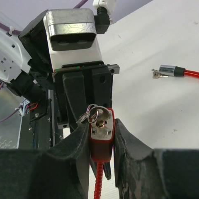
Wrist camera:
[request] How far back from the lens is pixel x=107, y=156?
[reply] 12.3 cm
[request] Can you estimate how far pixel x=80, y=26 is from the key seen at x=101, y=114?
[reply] 7.7 cm
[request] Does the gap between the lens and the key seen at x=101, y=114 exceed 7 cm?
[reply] yes
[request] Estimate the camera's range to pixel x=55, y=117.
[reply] 53.9 cm
